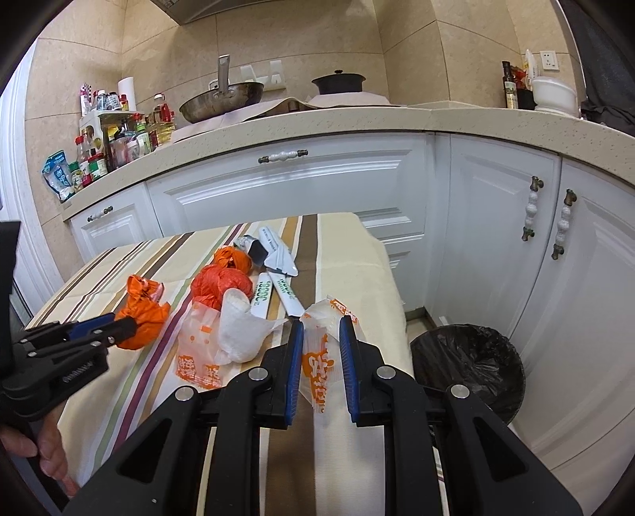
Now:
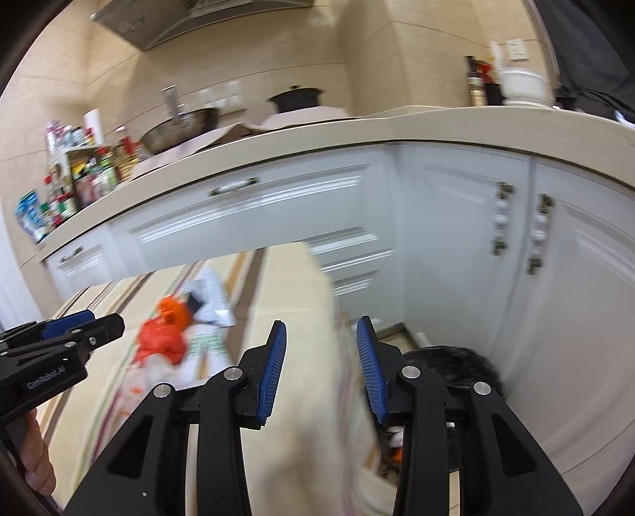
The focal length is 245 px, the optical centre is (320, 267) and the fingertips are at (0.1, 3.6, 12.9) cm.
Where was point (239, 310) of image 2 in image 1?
[299, 264]
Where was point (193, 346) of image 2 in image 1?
[260, 291]
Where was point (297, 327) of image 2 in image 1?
[365, 278]
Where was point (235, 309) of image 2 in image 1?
[295, 262]
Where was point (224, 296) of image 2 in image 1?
[287, 248]
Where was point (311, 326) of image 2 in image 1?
[378, 278]
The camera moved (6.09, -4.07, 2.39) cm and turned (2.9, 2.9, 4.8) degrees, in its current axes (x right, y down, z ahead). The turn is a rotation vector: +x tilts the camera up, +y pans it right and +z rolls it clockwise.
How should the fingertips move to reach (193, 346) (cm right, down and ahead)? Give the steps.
In image 1: (260, 291)
Lens distortion: too large to triangulate
Depth by eye ≈ 22.9 cm
Right of the camera ≈ -13.8 cm
Down from the camera ≈ 8.6 cm
Offset = (right, down, depth) - fingertips = (-13.8, 8.6, 22.9) - (0.1, 3.6, 12.9) = (-13.9, 5.0, 10.0) cm
Would closing now pinch that exact spot? no
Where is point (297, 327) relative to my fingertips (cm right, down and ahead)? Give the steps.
In image 1: (365, 278)
Lens distortion: small
Without the rotation = (365, 278) rotated by (-2.9, -2.9, -4.8) degrees = (354, 287)
Shift in x = 354 - 297 = 57 px
Pixels from centre = 354 - 320 = 34 px
Depth = (focal length × move right - pixels from centre × move ahead) / shift = (245 × 6.09 - 34 × 2.39) / 57 = (1492.05 - 81.26) / 57 = 1410.79 / 57 = 24.8 cm
Right of the camera ≈ -2.4 cm
Down from the camera ≈ 6.3 cm
Offset = (right, down, depth) - fingertips = (-2.4, 6.3, 24.8) - (0.1, 3.6, 12.9) = (-2.5, 2.7, 11.9) cm
Would closing now pinch that exact spot? no
